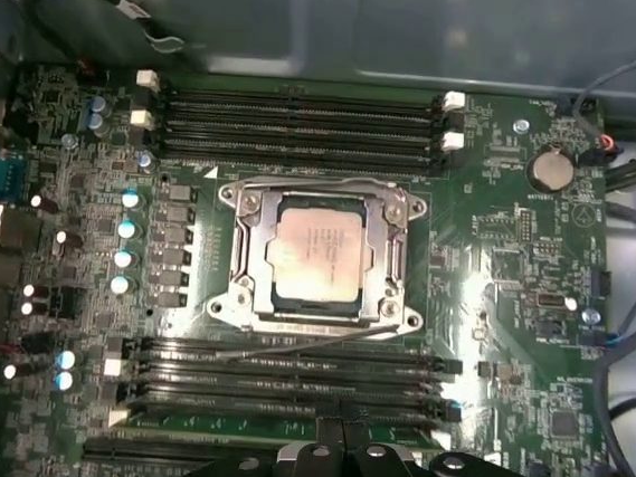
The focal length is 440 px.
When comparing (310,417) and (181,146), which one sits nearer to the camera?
(310,417)

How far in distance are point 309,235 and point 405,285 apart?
0.05 m

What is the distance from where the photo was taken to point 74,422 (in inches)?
7.98

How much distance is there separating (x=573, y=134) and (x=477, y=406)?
5.82 inches

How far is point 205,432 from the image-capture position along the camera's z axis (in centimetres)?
20.1

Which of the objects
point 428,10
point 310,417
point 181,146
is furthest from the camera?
point 181,146

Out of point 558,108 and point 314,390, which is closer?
point 314,390

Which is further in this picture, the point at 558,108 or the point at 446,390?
the point at 558,108

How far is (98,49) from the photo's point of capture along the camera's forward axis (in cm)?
21.8

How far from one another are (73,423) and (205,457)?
6.5 cm

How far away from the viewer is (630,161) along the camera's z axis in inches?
9.46

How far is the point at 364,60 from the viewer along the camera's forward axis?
0.712 ft

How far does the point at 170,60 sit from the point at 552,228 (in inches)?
8.34

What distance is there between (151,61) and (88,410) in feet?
0.57

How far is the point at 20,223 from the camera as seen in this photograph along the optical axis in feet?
0.66

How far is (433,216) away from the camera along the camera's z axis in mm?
223

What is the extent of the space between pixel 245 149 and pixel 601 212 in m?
0.18

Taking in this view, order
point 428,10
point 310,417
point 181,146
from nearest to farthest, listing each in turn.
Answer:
point 428,10, point 310,417, point 181,146

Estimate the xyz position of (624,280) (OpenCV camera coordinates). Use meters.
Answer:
(0.164, 0.023, 0.235)

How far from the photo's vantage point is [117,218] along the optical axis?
0.22 m

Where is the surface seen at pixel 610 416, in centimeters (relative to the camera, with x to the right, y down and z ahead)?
(14.4, 8.7, 21.3)

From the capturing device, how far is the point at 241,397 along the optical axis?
0.20 metres

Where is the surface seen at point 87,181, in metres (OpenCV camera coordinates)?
(-0.116, -0.029, 0.221)
